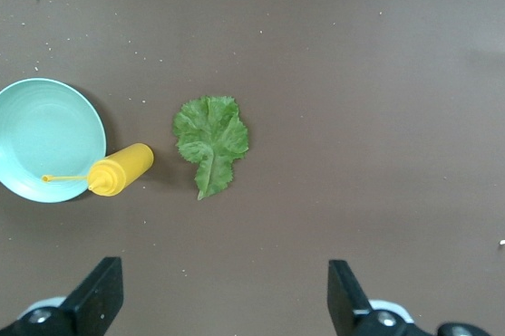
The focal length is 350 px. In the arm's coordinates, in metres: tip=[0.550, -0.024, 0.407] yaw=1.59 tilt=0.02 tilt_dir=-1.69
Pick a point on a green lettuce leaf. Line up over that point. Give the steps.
Green lettuce leaf: at (209, 129)
Where the gripper would land: (248, 148)
Gap right in the image ≈ -0.060 m
Gap up in the image ≈ 0.032 m
Image right, in the arm's axes = (cos(yaw), sin(yaw)) = (cos(1.59), sin(1.59)) = (-0.019, 1.000)
Image up, in the arm's axes = (-sin(yaw), cos(yaw)) = (-1.000, -0.019)
Move = gap right × image right + gap up × image up = -0.060 × (-0.019, 1.000) + 0.032 × (-1.000, -0.019) = (-0.031, -0.061) m
Goal = tip + move = (0.550, -0.024) + (-0.031, -0.061) = (0.519, -0.085) m
Distance to move = √((-0.031)² + (-0.061)²) = 0.068 m
Lined up already (within 0.02 m)? 0.068 ≥ 0.02, so no
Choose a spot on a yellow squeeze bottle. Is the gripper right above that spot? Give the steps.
Yellow squeeze bottle: at (113, 172)
Where the gripper would land: (248, 148)
Gap right in the image ≈ -0.162 m
Gap up in the image ≈ -0.007 m
Image right, in the arm's axes = (cos(yaw), sin(yaw)) = (cos(1.59), sin(1.59)) = (-0.019, 1.000)
Image up, in the arm's axes = (-sin(yaw), cos(yaw)) = (-1.000, -0.019)
Move = gap right × image right + gap up × image up = -0.162 × (-0.019, 1.000) + (-0.007) × (-1.000, -0.019) = (0.010, -0.162) m
Goal = tip + move = (0.550, -0.024) + (0.010, -0.162) = (0.560, -0.186) m
Distance to move = √(0.010² + (-0.162)²) = 0.162 m
Lined up (within 0.02 m)? 0.162 ≥ 0.02, so no
